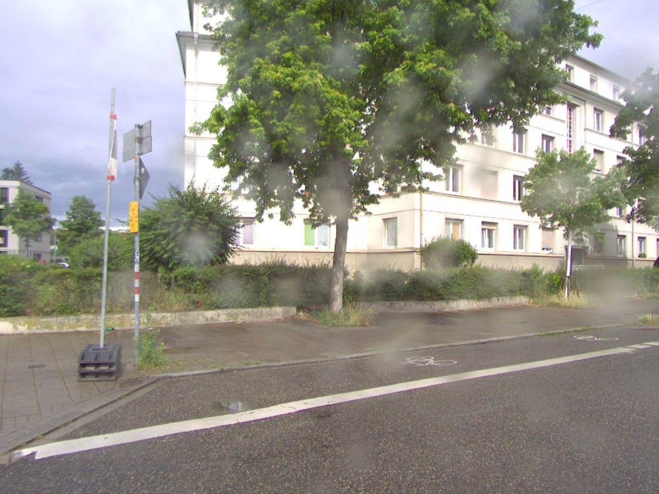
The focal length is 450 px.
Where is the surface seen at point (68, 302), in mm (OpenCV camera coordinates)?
(-5275, 1070, 8812)

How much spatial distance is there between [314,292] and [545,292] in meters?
10.5

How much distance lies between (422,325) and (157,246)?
319 inches

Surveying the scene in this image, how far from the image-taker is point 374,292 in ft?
43.9

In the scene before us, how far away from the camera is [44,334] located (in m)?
8.07

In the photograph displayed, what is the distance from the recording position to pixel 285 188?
35.8 feet

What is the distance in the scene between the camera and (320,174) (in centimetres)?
1226

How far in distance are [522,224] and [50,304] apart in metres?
28.6

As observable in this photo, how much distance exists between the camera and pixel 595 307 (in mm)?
15685

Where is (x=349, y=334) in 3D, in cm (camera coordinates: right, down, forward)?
(39, 171, 931)

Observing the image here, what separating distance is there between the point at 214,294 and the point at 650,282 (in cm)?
2300

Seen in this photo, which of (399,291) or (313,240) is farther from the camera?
(313,240)

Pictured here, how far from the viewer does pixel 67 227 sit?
44.9 meters

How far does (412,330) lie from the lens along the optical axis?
9.95m

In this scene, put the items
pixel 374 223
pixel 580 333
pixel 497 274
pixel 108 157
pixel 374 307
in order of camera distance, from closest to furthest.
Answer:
pixel 108 157 → pixel 580 333 → pixel 374 307 → pixel 497 274 → pixel 374 223

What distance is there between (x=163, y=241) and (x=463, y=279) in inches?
387

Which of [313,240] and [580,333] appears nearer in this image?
[580,333]

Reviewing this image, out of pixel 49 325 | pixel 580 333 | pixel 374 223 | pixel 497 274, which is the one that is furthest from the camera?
pixel 374 223

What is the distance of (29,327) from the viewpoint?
8191 mm

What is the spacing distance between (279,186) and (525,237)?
24.0m

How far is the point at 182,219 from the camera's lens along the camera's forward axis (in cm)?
1373

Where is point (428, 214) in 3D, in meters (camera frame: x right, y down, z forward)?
(5.32, -1.67, 25.15)
